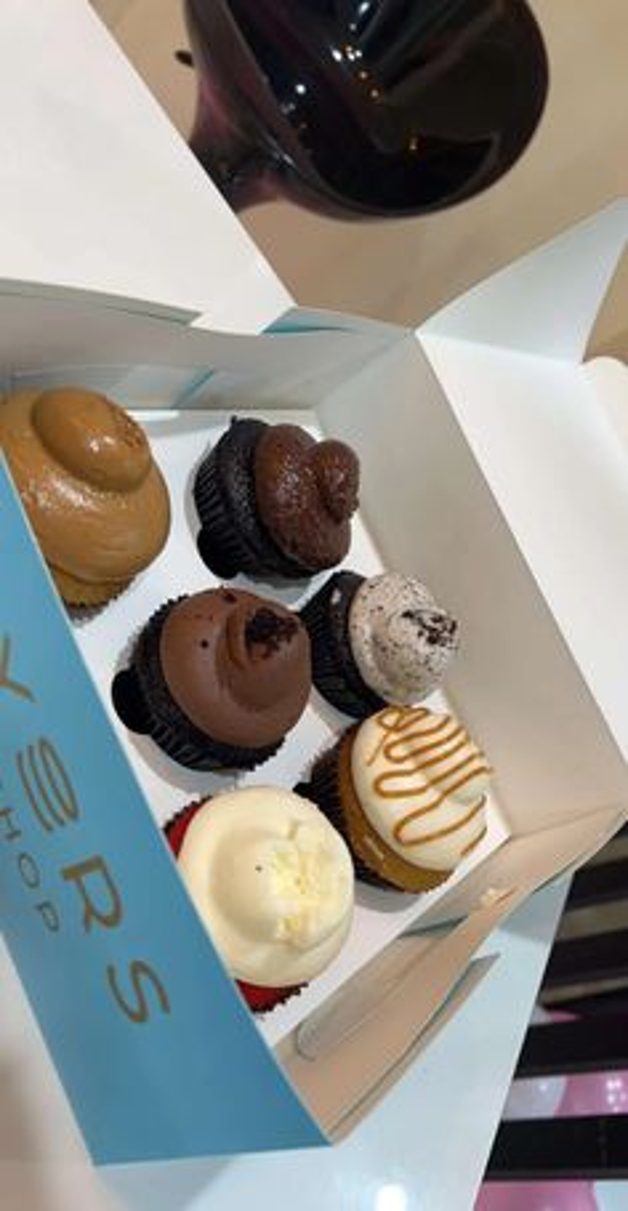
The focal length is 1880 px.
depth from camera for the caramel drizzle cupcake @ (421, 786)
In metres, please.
I'd say 0.699 m.
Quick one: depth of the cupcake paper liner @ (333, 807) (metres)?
0.701 m.
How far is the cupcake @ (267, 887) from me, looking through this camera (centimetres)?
Maybe 60.5 cm.
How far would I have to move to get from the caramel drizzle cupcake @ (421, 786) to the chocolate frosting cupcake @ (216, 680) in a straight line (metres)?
Somewhere around 0.091 m.
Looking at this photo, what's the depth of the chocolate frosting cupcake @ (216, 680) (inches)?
It's roughly 26.2 in from the lens.
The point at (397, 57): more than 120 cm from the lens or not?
no
